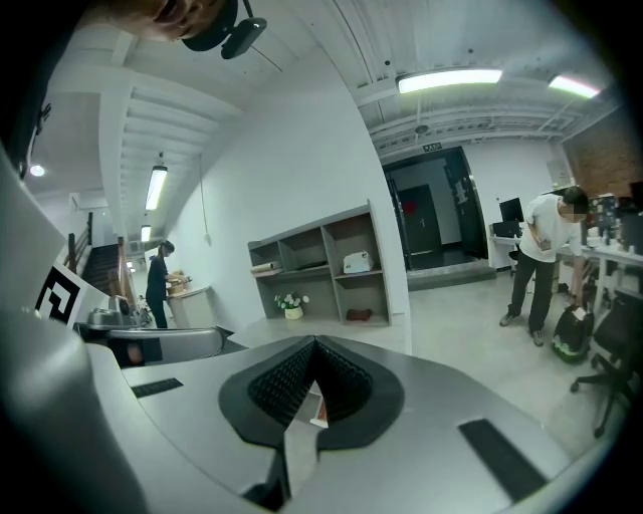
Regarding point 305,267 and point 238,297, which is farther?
point 238,297

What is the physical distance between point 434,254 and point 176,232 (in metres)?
5.896

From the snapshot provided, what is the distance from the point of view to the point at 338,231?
84.6 cm

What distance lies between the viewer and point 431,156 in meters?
2.436

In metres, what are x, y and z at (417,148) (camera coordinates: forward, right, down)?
(2.120, 1.852, -2.081)

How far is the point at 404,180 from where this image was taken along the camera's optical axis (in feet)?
10.620

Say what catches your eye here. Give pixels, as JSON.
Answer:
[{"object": "person", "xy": [542, 251]}, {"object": "drawer", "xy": [316, 409]}]

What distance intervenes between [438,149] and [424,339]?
295.9cm

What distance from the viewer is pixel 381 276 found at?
0.771 meters

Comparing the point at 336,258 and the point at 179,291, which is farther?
the point at 179,291

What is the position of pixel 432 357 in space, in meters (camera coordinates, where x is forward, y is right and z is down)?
(1.059, 1.067, 0.903)

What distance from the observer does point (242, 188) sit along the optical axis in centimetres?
118.2

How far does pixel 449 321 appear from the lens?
1430mm

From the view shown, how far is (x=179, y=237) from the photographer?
2272 mm

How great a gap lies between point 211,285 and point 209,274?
0.150 meters

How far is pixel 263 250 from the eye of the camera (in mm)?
1098

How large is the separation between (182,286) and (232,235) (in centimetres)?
112.5

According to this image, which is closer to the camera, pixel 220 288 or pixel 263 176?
pixel 263 176
